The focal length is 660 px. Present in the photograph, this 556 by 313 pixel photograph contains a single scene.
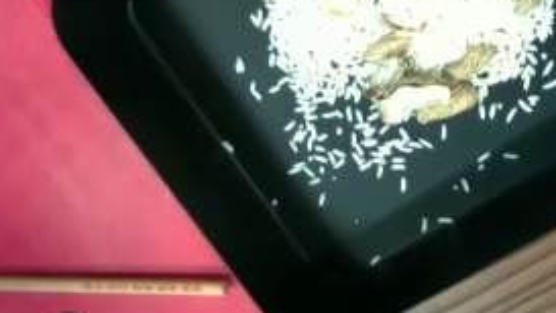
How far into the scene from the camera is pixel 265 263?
0.300 metres

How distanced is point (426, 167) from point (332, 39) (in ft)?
0.226

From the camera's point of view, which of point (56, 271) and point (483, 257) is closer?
point (483, 257)

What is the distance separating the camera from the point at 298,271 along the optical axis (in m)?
0.312

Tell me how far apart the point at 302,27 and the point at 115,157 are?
0.113 metres

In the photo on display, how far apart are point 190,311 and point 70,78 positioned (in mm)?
126

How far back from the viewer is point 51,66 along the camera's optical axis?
12.84 inches

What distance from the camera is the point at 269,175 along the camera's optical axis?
30.9 centimetres

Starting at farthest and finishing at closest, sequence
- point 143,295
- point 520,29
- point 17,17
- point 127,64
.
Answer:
point 143,295 > point 17,17 > point 127,64 > point 520,29

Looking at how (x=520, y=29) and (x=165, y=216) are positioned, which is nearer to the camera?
(x=520, y=29)

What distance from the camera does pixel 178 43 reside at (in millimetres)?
302

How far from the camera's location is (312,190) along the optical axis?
0.305 metres

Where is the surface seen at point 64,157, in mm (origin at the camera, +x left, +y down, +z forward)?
(98, 0, 340)

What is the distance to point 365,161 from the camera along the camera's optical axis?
29.2 centimetres

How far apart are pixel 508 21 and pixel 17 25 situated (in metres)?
0.221

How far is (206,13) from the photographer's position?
0.964ft

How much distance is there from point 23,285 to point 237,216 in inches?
5.25

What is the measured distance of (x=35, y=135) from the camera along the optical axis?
0.340m

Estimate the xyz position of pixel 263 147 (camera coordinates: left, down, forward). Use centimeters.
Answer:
(0.5, -0.4, 30.5)

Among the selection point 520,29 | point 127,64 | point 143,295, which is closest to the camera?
point 520,29

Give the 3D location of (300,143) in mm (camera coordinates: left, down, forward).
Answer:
(-11, -6, 299)

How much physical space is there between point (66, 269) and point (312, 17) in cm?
18.3

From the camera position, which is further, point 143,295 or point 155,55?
point 143,295
